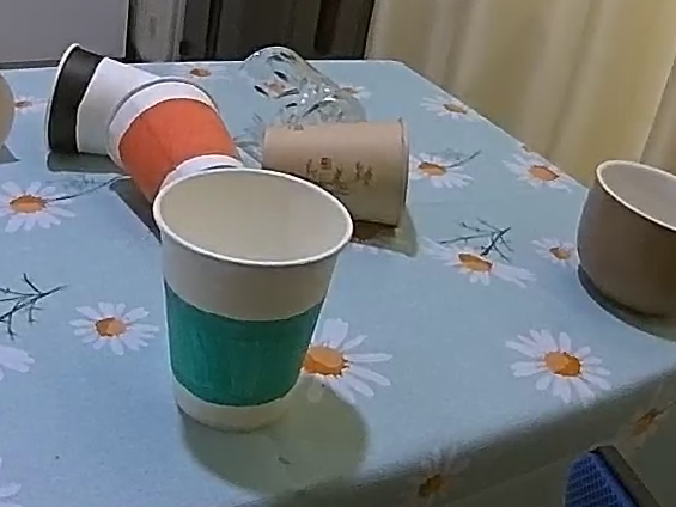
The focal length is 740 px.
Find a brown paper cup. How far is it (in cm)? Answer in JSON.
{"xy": [361, 162], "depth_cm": 43.7}
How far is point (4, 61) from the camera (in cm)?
168.1
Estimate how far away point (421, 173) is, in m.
0.557
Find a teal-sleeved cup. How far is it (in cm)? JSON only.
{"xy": [255, 297], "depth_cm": 26.1}
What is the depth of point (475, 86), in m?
1.334
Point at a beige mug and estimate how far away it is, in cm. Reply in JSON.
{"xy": [653, 237], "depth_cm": 39.0}
